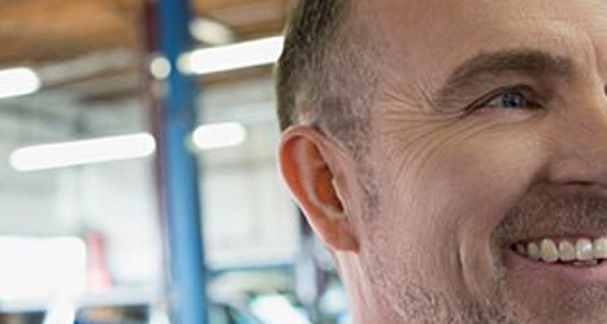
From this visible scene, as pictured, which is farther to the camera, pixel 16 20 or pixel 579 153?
pixel 16 20

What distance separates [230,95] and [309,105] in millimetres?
16674

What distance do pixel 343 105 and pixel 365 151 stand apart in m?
0.07

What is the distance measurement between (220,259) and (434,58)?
1445cm

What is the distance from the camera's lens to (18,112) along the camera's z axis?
57.8ft

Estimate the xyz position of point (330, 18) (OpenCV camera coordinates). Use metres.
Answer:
(0.03, -0.18, 1.53)

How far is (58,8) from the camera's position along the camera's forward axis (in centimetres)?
1379

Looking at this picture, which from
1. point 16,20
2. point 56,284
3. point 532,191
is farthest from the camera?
point 56,284

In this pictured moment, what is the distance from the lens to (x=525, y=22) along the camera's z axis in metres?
1.38

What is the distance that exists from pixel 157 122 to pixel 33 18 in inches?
241

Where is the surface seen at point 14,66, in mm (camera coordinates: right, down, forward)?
(-3902, -1292, 15969)

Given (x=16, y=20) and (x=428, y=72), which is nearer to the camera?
(x=428, y=72)

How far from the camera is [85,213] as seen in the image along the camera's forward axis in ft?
60.8

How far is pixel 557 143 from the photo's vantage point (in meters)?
1.33

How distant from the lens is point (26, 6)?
13549mm

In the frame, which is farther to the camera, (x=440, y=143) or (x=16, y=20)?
(x=16, y=20)

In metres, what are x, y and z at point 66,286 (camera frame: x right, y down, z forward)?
(-3.60, 1.88, 17.79)

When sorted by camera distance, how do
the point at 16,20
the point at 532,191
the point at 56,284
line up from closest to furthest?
the point at 532,191, the point at 16,20, the point at 56,284

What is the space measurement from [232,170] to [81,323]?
13209 millimetres

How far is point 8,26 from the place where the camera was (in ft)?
46.9

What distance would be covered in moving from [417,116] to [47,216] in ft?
57.0

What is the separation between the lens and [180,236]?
27.1 ft

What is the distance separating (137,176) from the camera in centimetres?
1849
